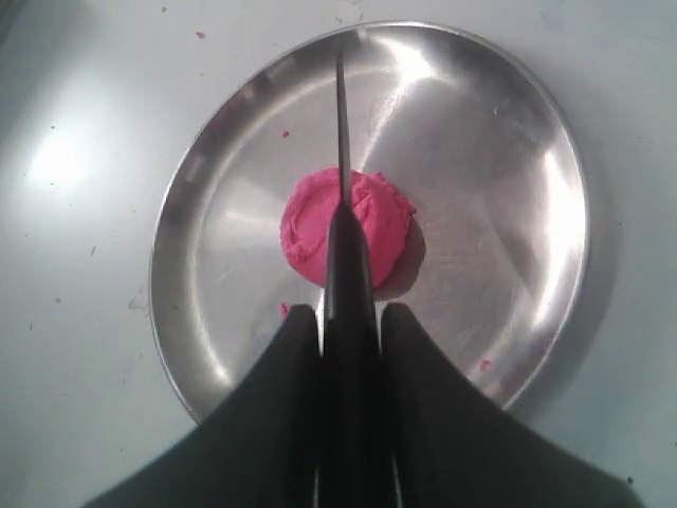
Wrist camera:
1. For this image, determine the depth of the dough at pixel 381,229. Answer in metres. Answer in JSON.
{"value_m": 0.262}
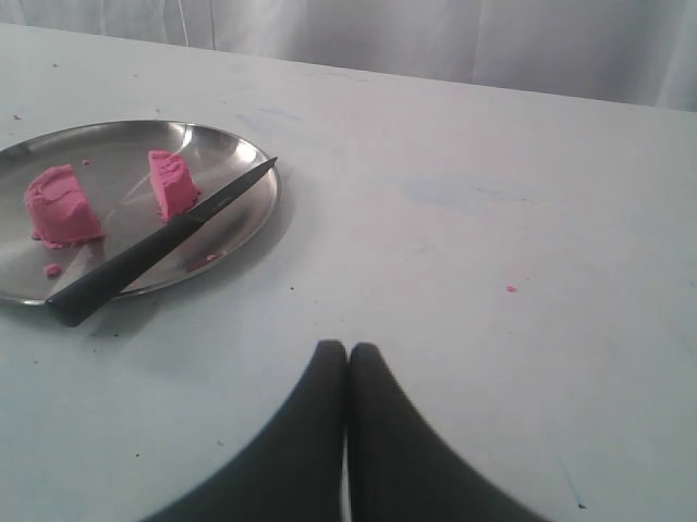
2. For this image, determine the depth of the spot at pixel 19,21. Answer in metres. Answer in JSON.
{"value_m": 0.929}
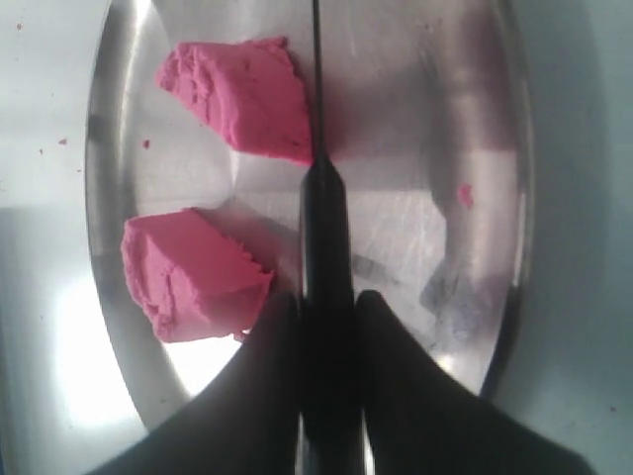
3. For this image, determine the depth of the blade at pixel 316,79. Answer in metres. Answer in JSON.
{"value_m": 0.176}
